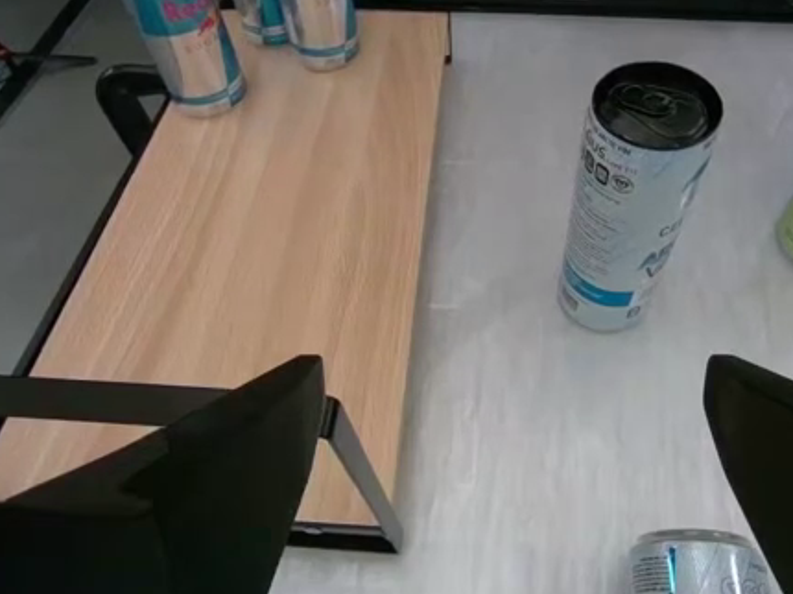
How much distance separates the camera from the silver can seen at (696,565)?
=> roughly 24.0 centimetres
Please say whether the silver can seen at (696,565) lies to the right of the robot's hand. (Y/N)
=> Y
